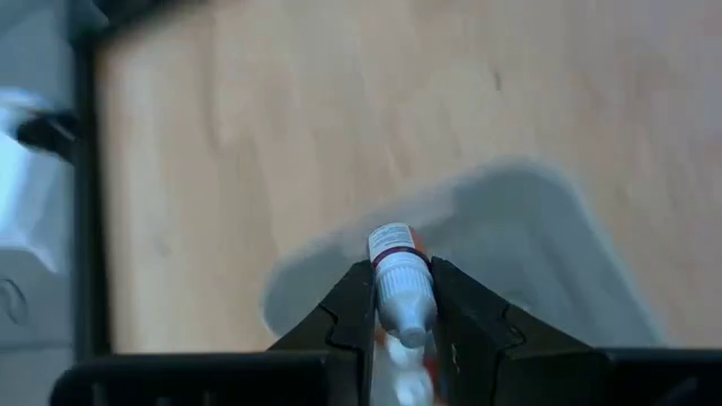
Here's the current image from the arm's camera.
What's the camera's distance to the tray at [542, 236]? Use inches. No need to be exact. 7 inches.
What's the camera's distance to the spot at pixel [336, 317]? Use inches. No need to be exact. 3 inches.
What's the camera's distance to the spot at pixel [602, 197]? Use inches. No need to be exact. 7 inches.
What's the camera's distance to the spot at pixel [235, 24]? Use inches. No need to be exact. 11 inches.
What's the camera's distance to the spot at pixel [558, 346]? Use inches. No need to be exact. 2 inches.
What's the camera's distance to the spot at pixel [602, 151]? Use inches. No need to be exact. 7 inches.
